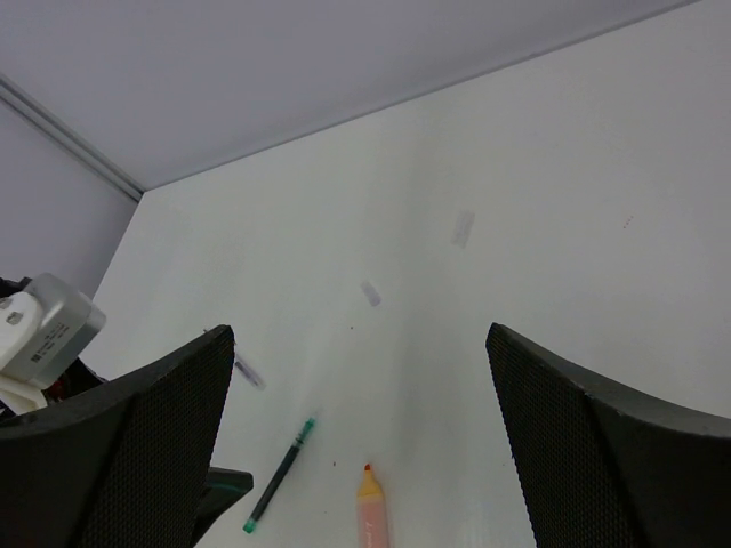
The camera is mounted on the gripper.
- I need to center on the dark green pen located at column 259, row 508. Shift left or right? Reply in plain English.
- Horizontally, the dark green pen located at column 259, row 508 is offset from the gripper to the left.
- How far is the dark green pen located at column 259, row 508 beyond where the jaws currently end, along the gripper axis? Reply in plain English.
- In the gripper's forward direction, the gap from the tips to the dark green pen located at column 259, row 508 measures 2.2 centimetres.
